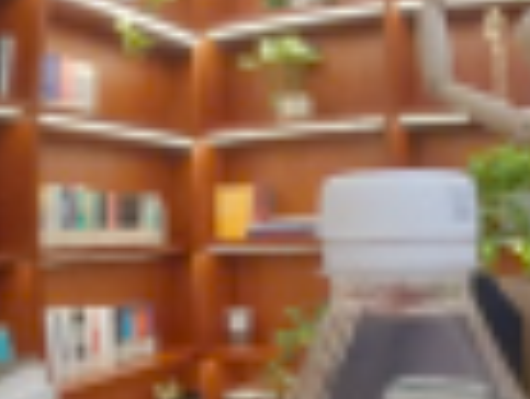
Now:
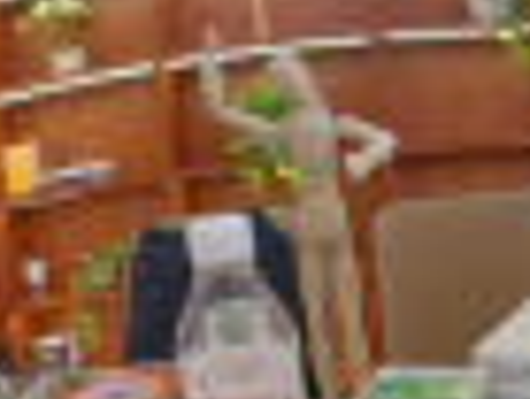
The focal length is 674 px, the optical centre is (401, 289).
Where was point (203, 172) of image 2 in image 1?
hidden
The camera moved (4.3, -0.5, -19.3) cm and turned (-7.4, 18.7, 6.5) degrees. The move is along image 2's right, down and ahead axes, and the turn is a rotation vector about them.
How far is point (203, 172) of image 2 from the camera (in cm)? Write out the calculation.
Same point in image 1: hidden, so can't triangulate
Estimated depth ≈ 239.2 cm
